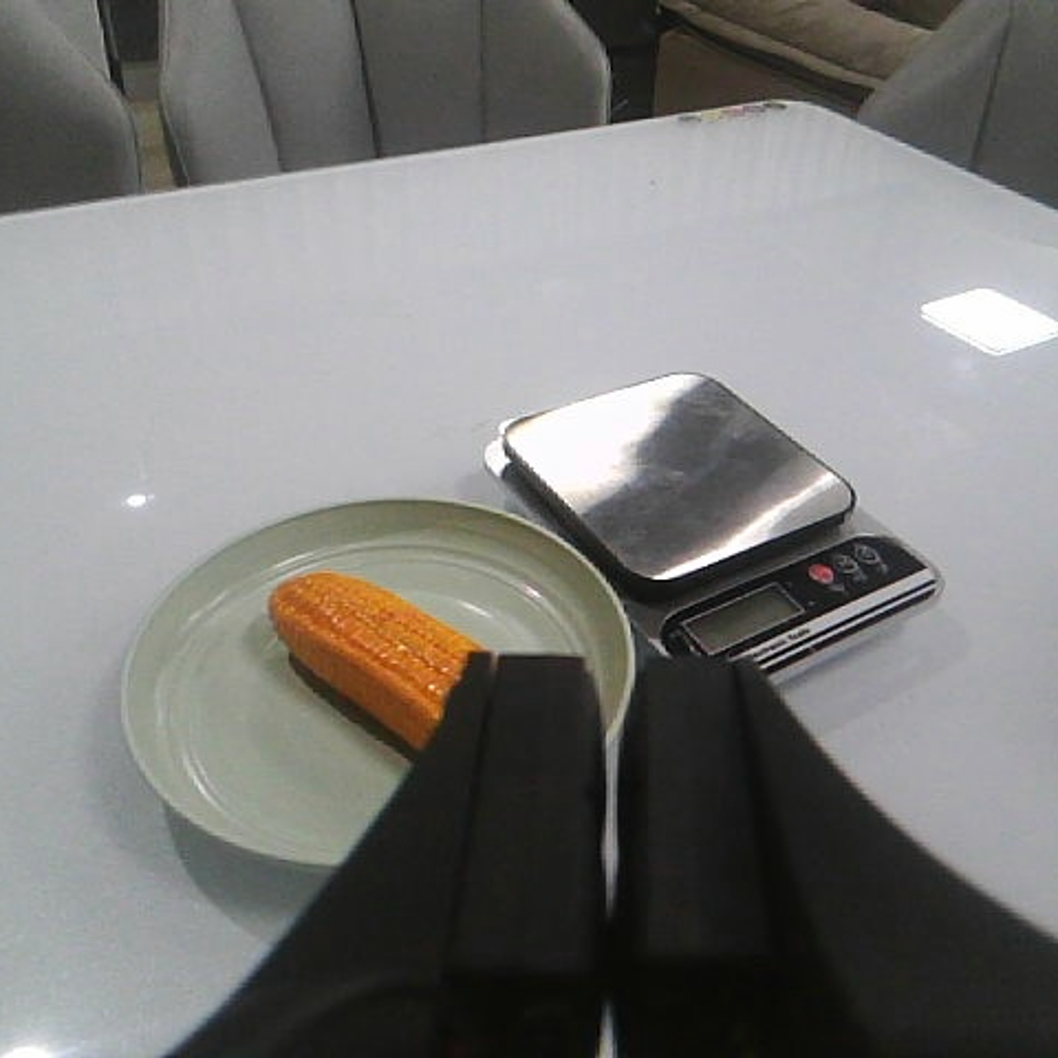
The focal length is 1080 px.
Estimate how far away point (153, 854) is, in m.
0.384
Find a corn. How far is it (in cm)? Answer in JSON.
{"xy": [355, 633], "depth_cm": 41.9}
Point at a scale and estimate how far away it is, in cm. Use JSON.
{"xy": [737, 549], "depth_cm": 48.5}
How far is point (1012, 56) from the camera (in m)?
1.124
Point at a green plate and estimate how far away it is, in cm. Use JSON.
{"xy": [239, 743], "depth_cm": 41.3}
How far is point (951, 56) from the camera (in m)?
1.119
